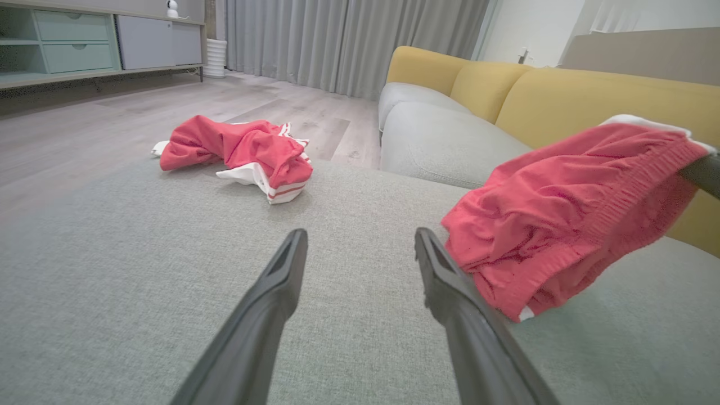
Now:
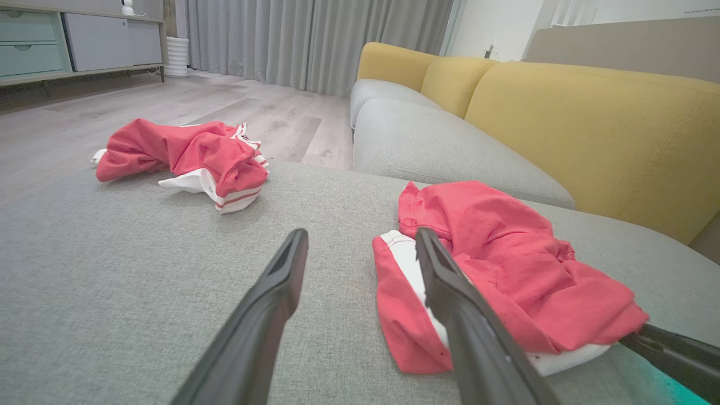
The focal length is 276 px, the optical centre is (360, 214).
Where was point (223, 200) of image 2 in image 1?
[274, 191]
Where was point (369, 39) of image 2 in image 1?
[400, 43]
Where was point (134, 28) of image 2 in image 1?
[178, 30]
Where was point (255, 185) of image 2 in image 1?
[301, 179]
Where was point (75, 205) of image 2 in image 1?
[142, 190]
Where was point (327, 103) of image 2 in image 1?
[356, 105]
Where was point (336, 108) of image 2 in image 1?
[364, 110]
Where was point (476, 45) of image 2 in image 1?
[509, 50]
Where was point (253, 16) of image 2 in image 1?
[288, 20]
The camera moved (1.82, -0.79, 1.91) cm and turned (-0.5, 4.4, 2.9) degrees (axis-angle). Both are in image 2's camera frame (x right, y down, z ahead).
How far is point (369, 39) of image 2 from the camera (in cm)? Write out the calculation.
Match in image 1: (400, 43)
Lens distortion: small
Without the rotation = (400, 43) rotated by (0.5, -4.4, -2.9) degrees = (370, 40)
Parallax in x = 370 − 369 = 1 px, too small to triangulate
Depth ≈ 325.8 cm
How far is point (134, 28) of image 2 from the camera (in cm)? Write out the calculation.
Match in image 1: (178, 30)
Lens distortion: too large to triangulate
Depth ≈ 192.8 cm
